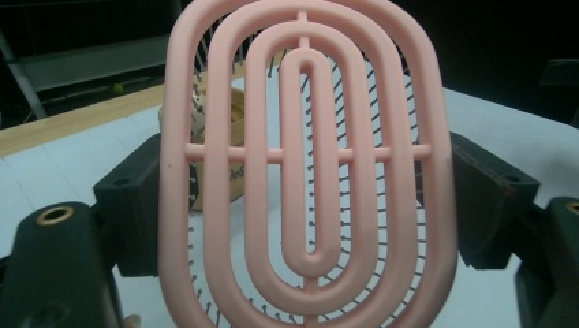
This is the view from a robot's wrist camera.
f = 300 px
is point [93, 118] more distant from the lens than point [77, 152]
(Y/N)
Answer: Y
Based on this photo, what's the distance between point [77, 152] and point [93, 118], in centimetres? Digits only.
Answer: 9.2
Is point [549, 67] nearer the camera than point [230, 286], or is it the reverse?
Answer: point [230, 286]
